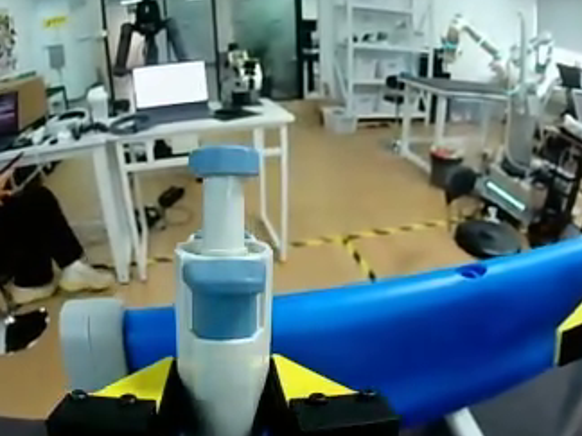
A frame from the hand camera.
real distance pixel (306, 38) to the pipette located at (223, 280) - 5.85 m
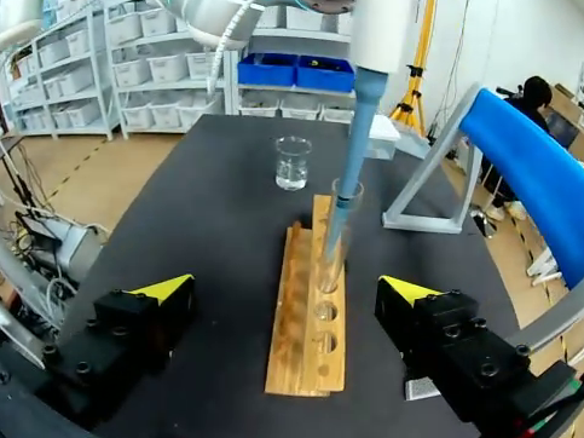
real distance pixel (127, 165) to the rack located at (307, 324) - 2.13 m
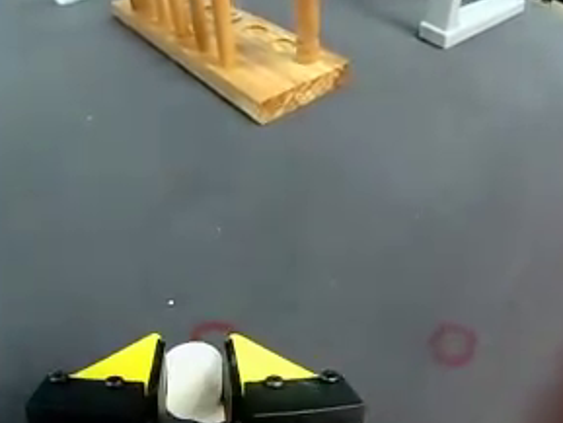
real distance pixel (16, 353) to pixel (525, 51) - 0.38 m
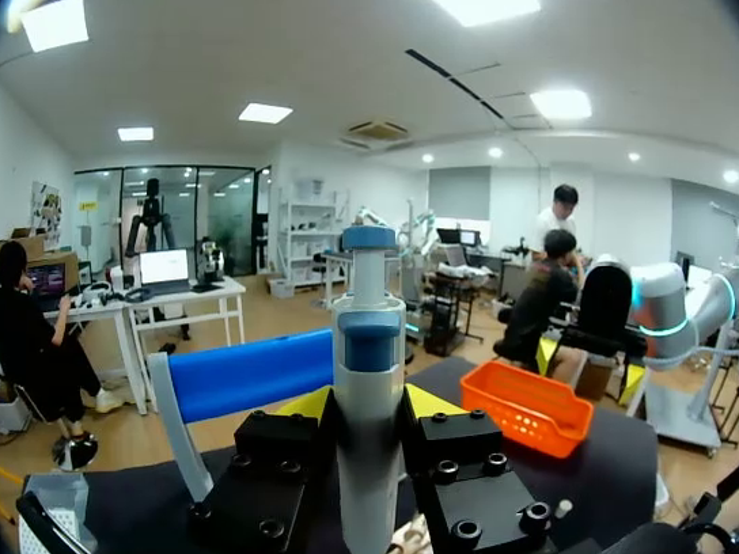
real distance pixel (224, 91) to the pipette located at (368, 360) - 3.43 m
